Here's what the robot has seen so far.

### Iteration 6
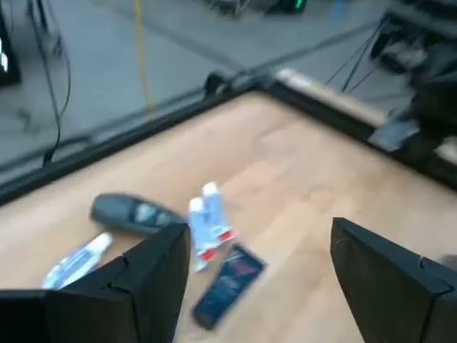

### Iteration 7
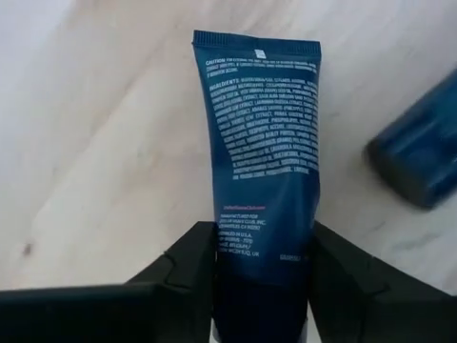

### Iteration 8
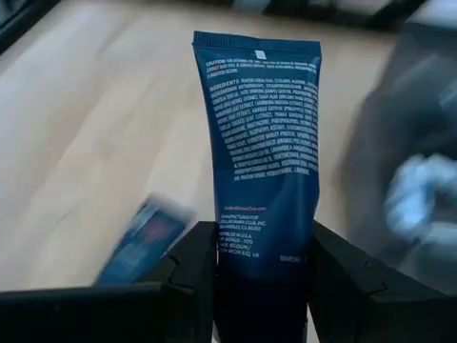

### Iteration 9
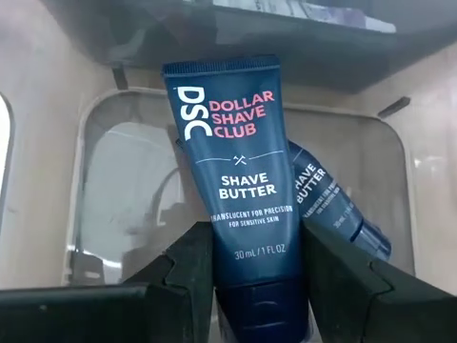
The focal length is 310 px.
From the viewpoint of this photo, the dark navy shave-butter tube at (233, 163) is 9 centimeters away.
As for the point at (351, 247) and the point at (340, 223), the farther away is the point at (340, 223).
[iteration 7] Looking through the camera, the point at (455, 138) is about 9 centimeters away.
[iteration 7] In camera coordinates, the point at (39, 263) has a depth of 13 centimeters.
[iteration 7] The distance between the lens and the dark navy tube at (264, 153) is 9 centimeters.
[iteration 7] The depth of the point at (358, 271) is 7 centimeters.
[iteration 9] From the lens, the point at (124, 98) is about 15 centimeters away.
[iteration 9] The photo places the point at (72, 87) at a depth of 15 centimeters.
